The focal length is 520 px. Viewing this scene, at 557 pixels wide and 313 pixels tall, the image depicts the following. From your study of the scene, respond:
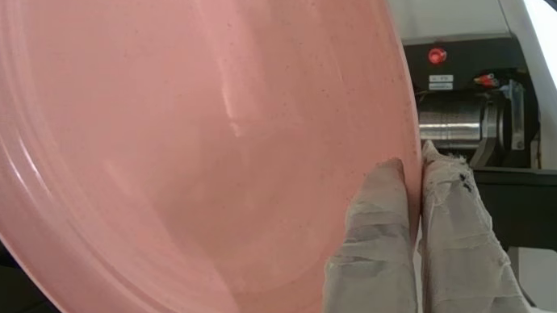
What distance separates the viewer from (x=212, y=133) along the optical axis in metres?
0.222

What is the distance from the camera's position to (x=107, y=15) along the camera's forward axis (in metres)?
0.219

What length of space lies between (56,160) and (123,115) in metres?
0.036

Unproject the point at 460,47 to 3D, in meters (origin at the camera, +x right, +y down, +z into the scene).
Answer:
(0.289, -0.175, 0.805)

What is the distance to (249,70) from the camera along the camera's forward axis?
201mm

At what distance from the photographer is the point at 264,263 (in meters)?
0.217

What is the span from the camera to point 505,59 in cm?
76.7

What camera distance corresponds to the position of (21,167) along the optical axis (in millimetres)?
239

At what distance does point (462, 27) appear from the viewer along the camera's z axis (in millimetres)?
793

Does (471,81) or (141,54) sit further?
(471,81)

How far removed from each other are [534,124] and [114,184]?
2.385 ft

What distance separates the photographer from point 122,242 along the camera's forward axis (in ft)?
0.791

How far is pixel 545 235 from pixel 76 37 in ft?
0.875

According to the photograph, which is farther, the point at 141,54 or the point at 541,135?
the point at 541,135

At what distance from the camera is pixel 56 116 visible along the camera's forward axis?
0.237m

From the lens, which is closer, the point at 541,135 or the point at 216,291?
the point at 216,291

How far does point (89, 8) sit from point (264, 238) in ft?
0.363

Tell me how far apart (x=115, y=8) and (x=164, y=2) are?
21 mm

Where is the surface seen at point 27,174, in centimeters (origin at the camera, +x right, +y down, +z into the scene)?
(-10.3, 0.8, 24.0)

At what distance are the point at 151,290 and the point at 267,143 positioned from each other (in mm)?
86

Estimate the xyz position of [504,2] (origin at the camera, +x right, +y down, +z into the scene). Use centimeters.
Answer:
(33.4, -23.0, 74.4)
